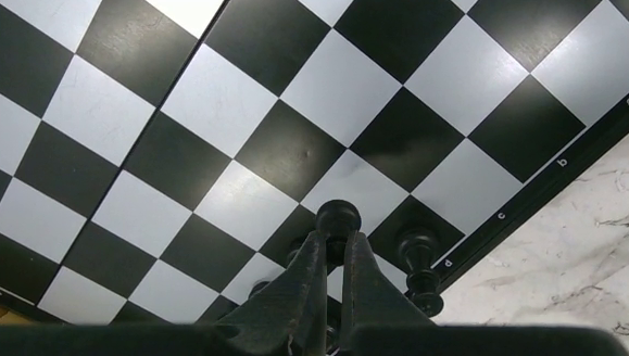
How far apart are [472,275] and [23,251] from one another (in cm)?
20.5

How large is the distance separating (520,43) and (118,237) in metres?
0.18

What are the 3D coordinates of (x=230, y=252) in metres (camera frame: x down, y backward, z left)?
(0.032, -0.208, 0.036)

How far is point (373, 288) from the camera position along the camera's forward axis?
9.6 centimetres

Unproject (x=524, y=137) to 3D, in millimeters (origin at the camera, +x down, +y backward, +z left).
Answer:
(-15, -169, -79)

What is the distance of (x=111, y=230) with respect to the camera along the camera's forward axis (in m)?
0.21

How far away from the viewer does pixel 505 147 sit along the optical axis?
172 millimetres

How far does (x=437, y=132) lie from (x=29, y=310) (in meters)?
0.21

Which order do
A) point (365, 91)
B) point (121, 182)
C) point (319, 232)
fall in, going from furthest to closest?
point (121, 182)
point (365, 91)
point (319, 232)

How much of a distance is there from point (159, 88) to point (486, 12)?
0.384ft

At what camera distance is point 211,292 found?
22.1cm

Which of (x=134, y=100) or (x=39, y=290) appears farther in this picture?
(x=39, y=290)

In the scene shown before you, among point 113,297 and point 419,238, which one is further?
point 113,297

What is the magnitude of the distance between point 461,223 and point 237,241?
9.5cm

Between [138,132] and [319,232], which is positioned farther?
[138,132]

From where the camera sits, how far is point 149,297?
0.740 ft

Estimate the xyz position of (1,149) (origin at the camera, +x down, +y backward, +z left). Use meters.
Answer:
(-0.011, -0.194, 0.121)

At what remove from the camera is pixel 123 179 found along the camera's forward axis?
19.6 cm

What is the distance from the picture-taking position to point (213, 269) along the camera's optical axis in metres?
0.21

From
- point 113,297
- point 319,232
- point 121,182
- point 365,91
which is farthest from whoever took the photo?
point 113,297

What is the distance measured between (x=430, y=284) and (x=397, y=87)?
0.07m

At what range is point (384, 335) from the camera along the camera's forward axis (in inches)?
1.31

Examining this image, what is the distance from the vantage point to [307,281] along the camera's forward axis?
0.330 ft
